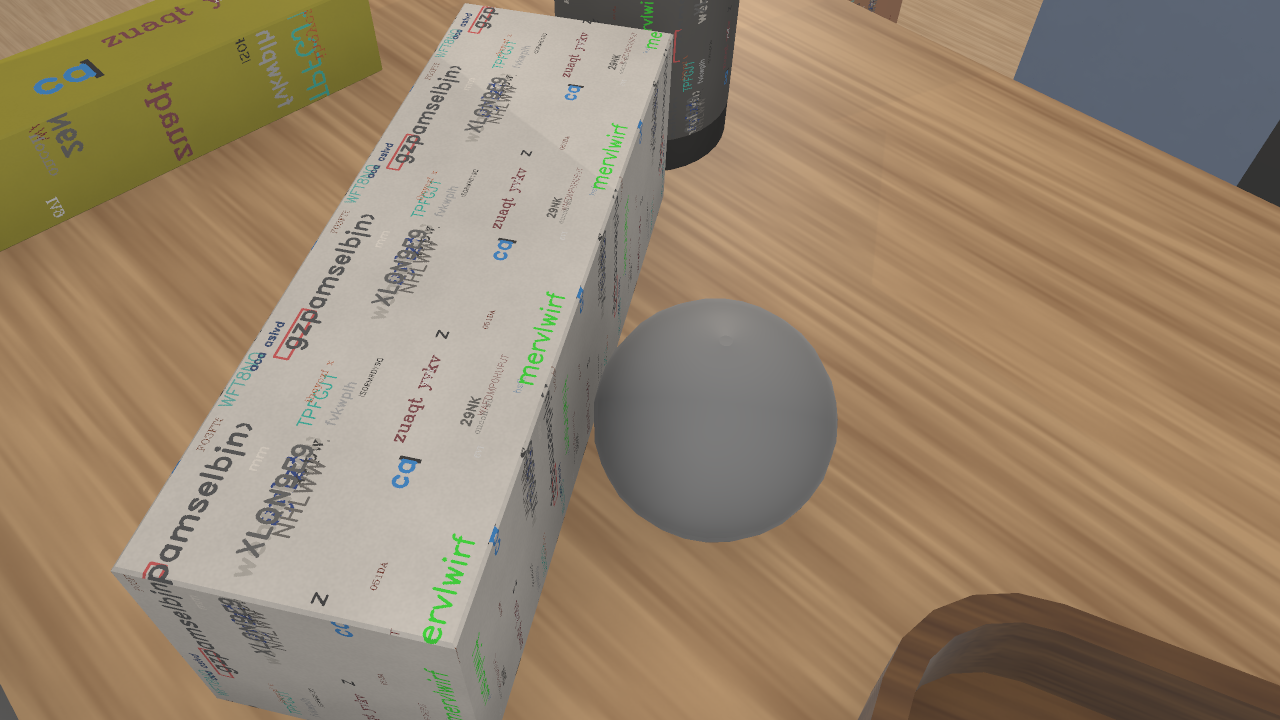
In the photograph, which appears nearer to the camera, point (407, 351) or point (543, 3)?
point (407, 351)

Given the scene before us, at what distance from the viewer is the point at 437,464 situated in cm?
21.2

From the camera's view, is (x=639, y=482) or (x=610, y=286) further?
(x=610, y=286)

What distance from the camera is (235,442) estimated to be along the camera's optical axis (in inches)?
8.43

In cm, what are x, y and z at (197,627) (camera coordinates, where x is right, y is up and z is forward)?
(-9.5, -5.8, 21.0)

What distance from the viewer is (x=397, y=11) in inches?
17.84

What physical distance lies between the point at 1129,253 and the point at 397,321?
0.901ft

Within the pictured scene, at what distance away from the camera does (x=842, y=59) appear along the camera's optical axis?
43.9cm

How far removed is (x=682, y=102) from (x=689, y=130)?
15 mm

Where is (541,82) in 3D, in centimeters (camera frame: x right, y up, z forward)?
(-3.1, 8.6, 30.2)

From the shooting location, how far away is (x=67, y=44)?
0.359 meters

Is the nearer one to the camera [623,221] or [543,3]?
[623,221]

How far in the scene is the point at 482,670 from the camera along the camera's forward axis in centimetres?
21.4

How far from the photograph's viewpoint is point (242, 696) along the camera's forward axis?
24.2cm

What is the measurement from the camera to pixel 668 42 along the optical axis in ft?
1.043

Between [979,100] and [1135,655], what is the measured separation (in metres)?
0.268

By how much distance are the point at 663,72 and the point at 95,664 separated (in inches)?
9.31
